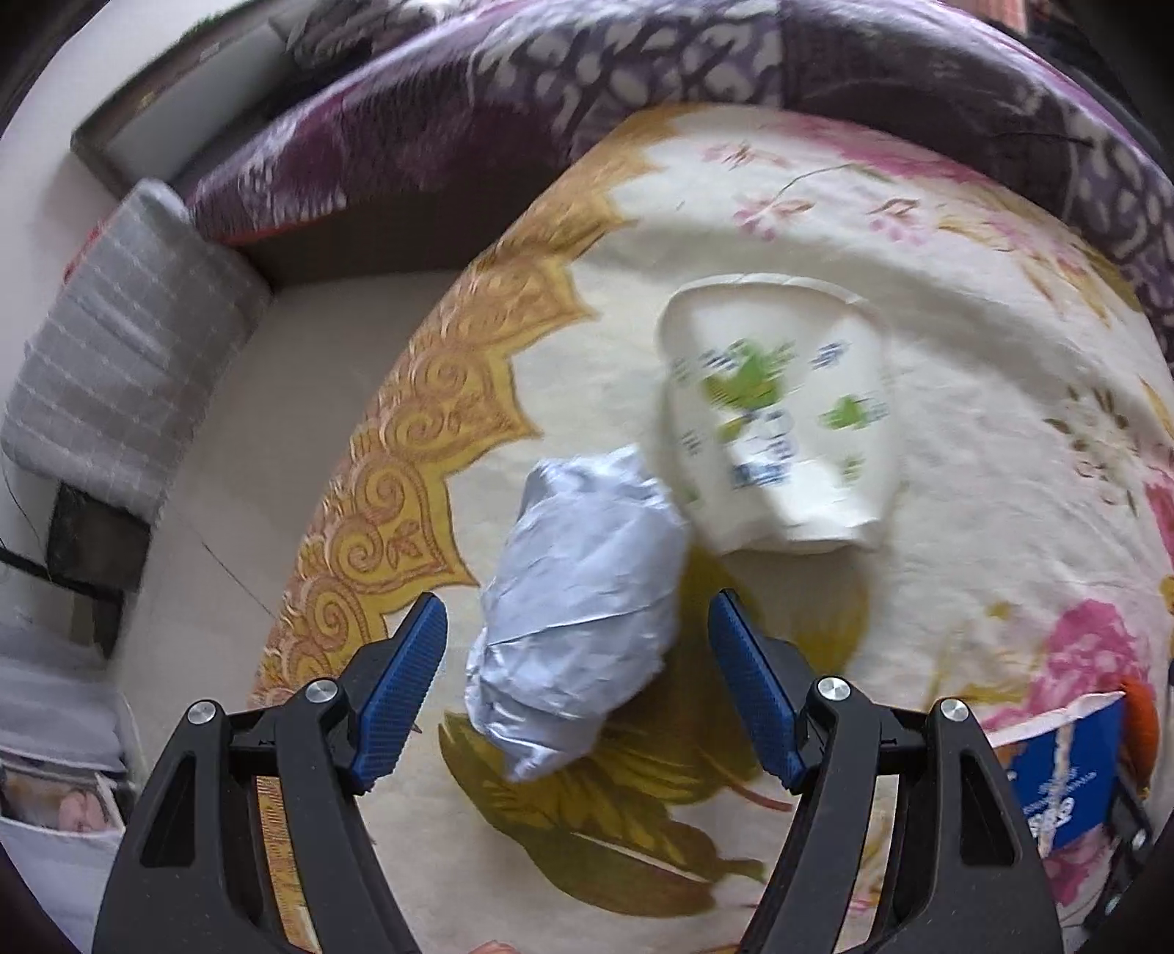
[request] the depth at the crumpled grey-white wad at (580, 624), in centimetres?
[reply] 9.7 cm.
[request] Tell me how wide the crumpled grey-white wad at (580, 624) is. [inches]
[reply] 2.0 in.
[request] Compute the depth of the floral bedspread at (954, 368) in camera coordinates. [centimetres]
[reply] 13.2 cm.
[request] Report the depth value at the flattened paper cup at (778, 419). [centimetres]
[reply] 11.1 cm.
